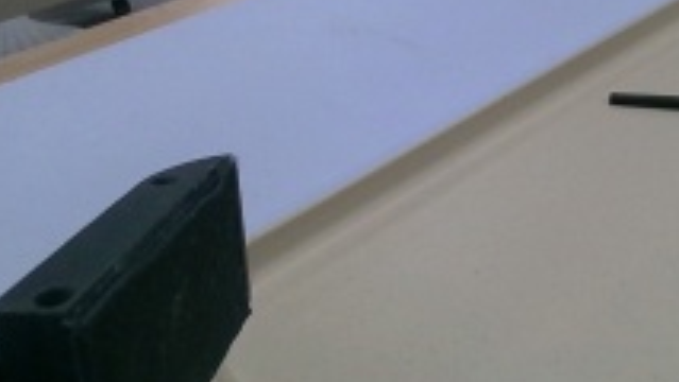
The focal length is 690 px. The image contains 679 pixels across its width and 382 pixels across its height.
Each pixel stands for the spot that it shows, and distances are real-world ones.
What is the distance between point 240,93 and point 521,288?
184mm

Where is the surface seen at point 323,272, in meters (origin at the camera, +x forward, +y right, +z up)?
(0.230, -0.004, -0.026)

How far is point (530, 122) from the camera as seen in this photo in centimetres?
27.3

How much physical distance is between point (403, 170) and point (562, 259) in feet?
0.230

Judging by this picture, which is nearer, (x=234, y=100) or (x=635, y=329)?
(x=635, y=329)

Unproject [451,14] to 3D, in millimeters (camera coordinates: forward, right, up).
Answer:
(372, 62, 97)

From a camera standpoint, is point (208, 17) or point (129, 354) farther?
point (208, 17)

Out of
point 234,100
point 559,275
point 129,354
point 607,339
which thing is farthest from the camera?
point 234,100

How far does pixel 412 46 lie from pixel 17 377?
30.3cm

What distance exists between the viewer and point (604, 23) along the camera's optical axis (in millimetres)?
332

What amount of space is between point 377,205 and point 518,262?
5.7 centimetres

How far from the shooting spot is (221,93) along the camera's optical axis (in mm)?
344

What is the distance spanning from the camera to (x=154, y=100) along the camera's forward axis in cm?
35.2

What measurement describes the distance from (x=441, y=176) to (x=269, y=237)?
67 mm

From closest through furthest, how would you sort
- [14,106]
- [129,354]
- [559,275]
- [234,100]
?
[129,354] < [559,275] < [234,100] < [14,106]

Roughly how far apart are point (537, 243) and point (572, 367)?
0.050 metres

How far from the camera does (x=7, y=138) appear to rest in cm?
34.7

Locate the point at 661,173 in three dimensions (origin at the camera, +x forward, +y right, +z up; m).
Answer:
(0.234, 0.115, 0.006)

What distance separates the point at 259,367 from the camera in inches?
8.07

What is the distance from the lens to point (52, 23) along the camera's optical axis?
1404 mm

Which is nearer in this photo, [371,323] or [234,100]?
[371,323]

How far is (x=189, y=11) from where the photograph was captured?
0.472m

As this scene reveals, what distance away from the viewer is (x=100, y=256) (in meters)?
0.074
